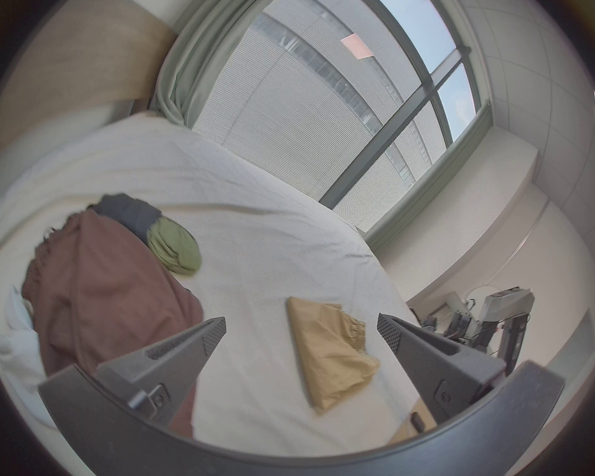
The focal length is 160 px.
**Question:** What's the spatial distance between the surface at (261, 148) and the surface at (280, 190)?
**Answer:** The vector from the surface at (261, 148) to the surface at (280, 190) has a length of 16.4 inches.

**Question:** how about the surface at (407, 103), is it farther than 28 inches from the camera
**Answer:** yes

**Question:** delta depth the surface at (261, 148) vs the surface at (234, 219)?
**Answer:** The front-to-back separation from the surface at (234, 219) back to the surface at (261, 148) is 24.0 inches.

**Question:** For this image, determine the depth of the surface at (395, 290).
**Answer:** The image puts the surface at (395, 290) at a depth of 41.5 inches.

**Question:** For this photo, is the surface at (279, 225) or the surface at (248, 213) closer to the camera?
**Answer:** In the comparison between the surface at (279, 225) and the surface at (248, 213), the closer to the camera is the surface at (248, 213).

